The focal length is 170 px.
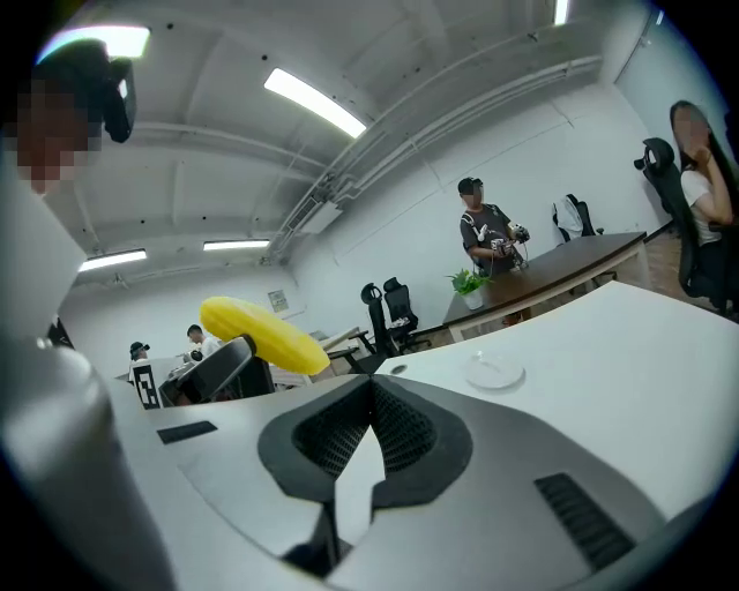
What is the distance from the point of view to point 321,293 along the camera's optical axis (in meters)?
4.436

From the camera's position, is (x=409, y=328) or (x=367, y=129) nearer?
(x=367, y=129)

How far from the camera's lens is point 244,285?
383.2 cm

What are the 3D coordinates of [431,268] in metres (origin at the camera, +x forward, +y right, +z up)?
(2.843, 1.018, 0.358)

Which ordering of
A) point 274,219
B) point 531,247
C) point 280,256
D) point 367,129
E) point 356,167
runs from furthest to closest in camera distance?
point 280,256
point 274,219
point 356,167
point 531,247
point 367,129

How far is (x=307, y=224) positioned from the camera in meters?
3.284

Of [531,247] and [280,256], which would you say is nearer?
[531,247]

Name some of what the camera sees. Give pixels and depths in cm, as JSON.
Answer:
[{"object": "plate", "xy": [495, 371], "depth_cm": 33.4}, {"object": "corn cob", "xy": [263, 331], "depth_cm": 15.8}]

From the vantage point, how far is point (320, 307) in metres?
4.557

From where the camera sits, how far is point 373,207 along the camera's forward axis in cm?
319.7

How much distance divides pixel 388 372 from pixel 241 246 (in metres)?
3.447

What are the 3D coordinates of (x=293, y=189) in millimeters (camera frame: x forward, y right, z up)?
(2965, -1487, 1932)

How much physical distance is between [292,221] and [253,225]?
3.405ft

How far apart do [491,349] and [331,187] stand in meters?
3.403

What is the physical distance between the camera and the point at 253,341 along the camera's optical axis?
154mm

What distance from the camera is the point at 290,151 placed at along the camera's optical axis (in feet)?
6.722

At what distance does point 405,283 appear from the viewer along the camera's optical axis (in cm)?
314.8

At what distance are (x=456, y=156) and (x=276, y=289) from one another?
504.2cm
